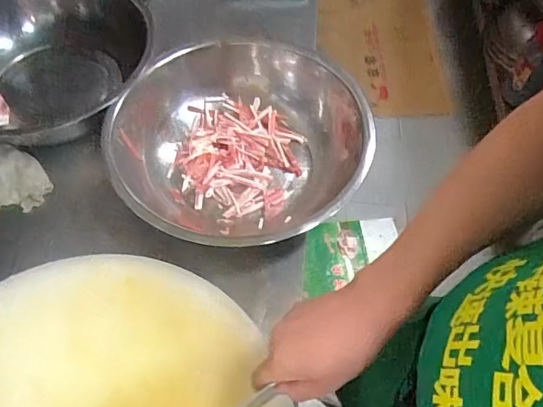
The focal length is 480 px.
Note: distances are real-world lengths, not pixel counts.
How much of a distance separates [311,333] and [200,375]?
183 mm

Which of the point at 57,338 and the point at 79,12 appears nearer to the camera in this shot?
the point at 57,338

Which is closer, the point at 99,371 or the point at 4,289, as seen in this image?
the point at 99,371

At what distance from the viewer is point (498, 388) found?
276mm

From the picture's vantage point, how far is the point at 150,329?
1.828 feet

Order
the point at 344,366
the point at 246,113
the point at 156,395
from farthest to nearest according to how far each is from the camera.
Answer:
the point at 246,113
the point at 156,395
the point at 344,366

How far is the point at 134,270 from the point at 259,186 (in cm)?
23.1

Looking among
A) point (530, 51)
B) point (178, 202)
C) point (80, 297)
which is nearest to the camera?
point (80, 297)

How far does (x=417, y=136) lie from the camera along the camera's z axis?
2.12 meters

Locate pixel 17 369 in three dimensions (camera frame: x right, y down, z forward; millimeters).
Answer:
(-279, 182, 527)

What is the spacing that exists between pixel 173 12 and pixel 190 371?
82.1 centimetres

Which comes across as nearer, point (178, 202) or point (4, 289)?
point (4, 289)

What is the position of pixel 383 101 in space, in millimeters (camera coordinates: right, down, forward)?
(516, -472, 2227)

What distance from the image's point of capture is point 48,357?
53.6 centimetres

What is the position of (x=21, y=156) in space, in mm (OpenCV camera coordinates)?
(-385, -72, 736)

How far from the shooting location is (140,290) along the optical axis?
22.82 inches

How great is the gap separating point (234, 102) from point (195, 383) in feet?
1.56

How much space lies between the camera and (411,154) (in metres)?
2.16

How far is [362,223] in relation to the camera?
1.70 metres

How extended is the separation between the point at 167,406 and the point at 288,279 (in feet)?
0.81

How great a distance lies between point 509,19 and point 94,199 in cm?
188.9

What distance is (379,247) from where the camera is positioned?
5.495 ft

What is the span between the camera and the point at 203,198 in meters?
0.73
